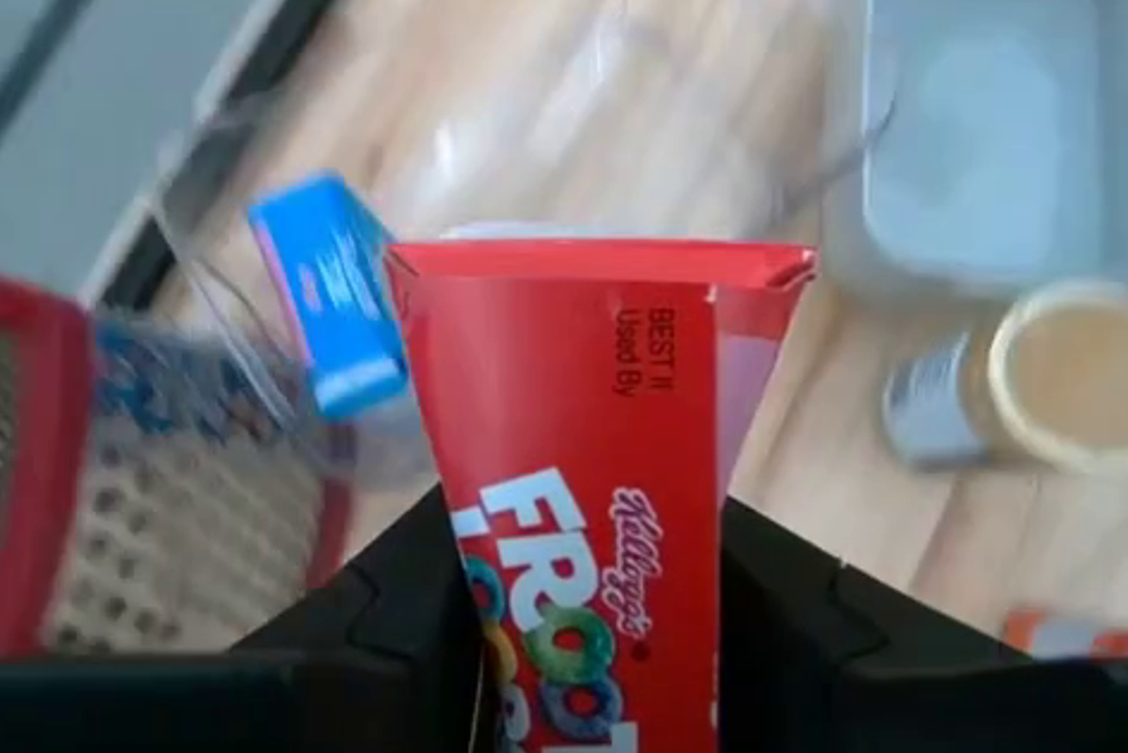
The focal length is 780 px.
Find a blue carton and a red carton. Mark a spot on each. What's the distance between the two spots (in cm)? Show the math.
Blue carton: pixel (319, 233), depth ~ 25.8 cm
Red carton: pixel (596, 343), depth ~ 6.7 cm
Difference across the image ~ 8.3 cm
Depth difference = 25.8 - 6.7 = 19.1 cm
Distance = sqrt(difference across the image**2 + depth difference**2) = sqrt(8.3**2 + 19.1**2) = 20.8 cm
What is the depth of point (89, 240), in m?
1.35
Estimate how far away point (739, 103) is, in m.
0.39
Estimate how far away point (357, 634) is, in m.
0.06
